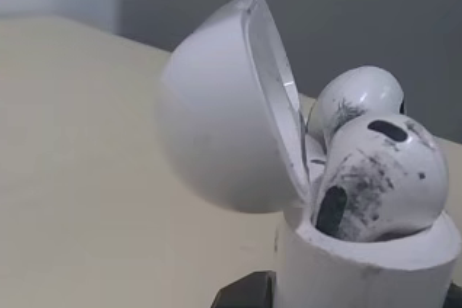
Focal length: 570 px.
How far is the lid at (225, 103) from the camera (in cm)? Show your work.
Physical size ~ 2.2 cm
Endpoints: (202, 24), (257, 211)
Size in the image = sqrt((257 - 202)**2 + (211 - 24)**2) = 195 px
Depth = focal length * physical size / size in the image = 570 * 2.2 / 195 = 6.4 cm
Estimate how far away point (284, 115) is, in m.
0.065
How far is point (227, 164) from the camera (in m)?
0.061
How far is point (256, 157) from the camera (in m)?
0.060
